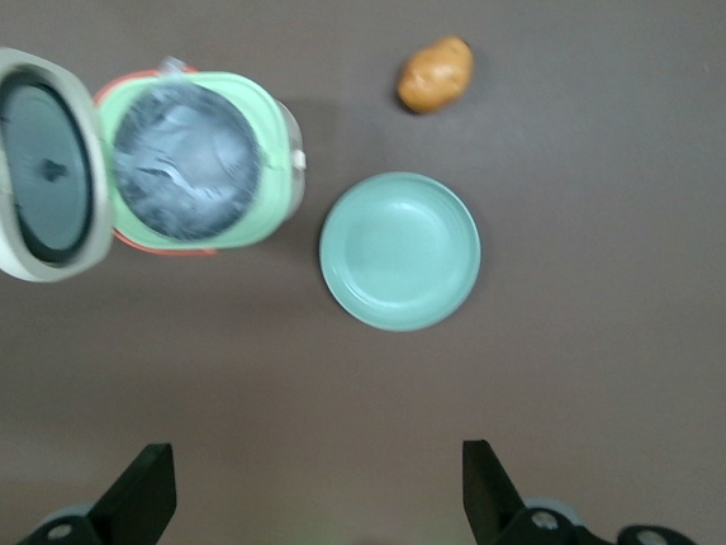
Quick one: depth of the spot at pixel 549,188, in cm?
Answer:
61.0
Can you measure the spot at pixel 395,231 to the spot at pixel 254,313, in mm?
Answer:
221
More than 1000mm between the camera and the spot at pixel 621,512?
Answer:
nope
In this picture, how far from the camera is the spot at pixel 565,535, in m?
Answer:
0.091
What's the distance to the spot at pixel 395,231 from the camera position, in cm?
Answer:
62.4
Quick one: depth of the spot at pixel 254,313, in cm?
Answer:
65.9
